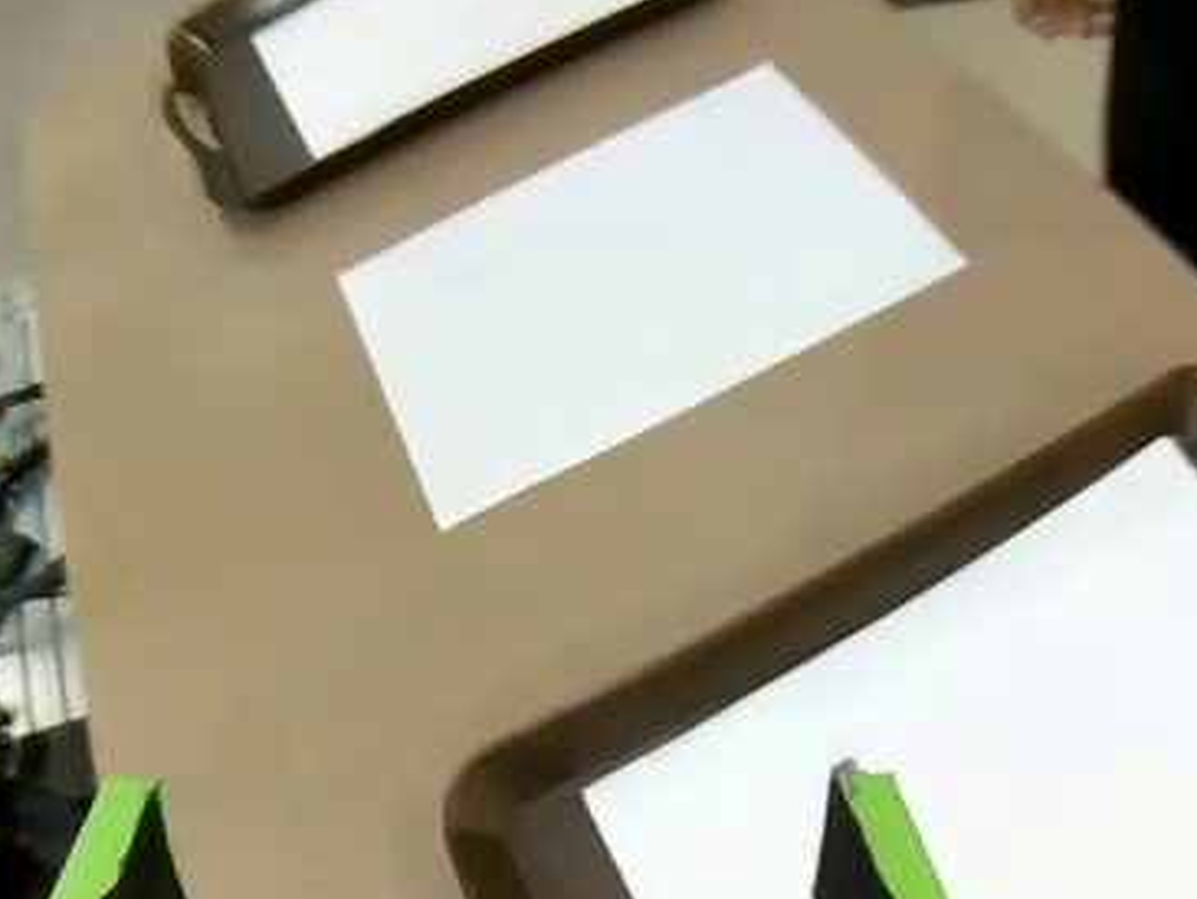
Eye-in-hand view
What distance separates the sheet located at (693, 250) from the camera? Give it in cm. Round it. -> 62 centimetres
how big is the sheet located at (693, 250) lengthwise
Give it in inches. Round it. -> 12 inches
